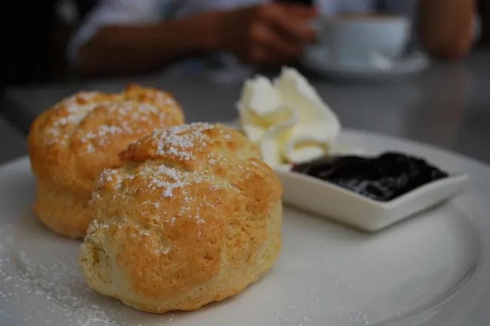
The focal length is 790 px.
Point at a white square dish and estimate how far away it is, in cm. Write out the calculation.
Pixel: (360, 203)
Endpoints: (284, 197), (454, 193)
Size in pixels = √((454 - 284)² + (197 - 193)²) = 170 px
Real size ≈ 9.1 cm
Distance = focal length · real size / size in pixels = 790 · 9.1 / 170 = 42.3 cm
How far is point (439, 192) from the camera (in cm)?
42.3
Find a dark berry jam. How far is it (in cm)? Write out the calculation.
Pixel: (374, 173)
Endpoints: (292, 169), (447, 176)
Size in pixels = √((447 - 292)² + (176 - 169)²) = 155 px
Real size ≈ 8.5 cm
Distance = focal length · real size / size in pixels = 790 · 8.5 / 155 = 43.3 cm
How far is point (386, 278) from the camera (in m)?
0.373
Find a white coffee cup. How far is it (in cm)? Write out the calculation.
Pixel: (363, 37)
Endpoints: (318, 38), (409, 35)
Size in pixels = √((409 - 318)² + (38 - 35)²) = 91 px
Real size ≈ 8.4 cm
Distance = focal length · real size / size in pixels = 790 · 8.4 / 91 = 72.9 cm
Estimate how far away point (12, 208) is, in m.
0.428
